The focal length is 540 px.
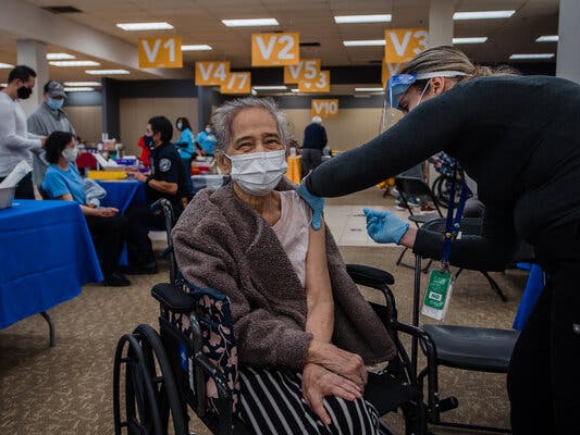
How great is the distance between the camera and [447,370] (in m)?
2.55

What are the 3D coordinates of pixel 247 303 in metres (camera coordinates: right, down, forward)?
(-0.10, 0.21, 1.34)

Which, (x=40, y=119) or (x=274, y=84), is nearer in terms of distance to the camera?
(x=40, y=119)

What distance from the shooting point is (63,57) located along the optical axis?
12154 millimetres

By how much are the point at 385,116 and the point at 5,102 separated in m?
3.47

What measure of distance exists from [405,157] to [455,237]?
0.38 m

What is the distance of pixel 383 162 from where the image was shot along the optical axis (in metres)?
1.08

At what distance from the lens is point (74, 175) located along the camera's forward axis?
12.6 ft

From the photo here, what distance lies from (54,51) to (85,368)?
34.2 ft

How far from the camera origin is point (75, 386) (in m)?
2.34

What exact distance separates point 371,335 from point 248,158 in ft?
1.93

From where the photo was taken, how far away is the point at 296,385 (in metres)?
1.30

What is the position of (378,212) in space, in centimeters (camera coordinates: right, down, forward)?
(24, -1, 150)

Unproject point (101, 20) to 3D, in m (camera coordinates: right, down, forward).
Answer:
(-3.50, -3.67, 10.11)

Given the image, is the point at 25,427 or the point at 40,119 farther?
the point at 40,119

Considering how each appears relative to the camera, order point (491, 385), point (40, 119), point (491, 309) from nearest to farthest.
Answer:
point (491, 385) < point (491, 309) < point (40, 119)

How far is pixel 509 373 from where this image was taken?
3.91ft

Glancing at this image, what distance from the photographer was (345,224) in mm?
6952

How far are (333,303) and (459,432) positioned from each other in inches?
34.6

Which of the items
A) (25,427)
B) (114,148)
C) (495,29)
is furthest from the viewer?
(495,29)

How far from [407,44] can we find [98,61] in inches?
292

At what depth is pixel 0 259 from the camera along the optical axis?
7.48 feet
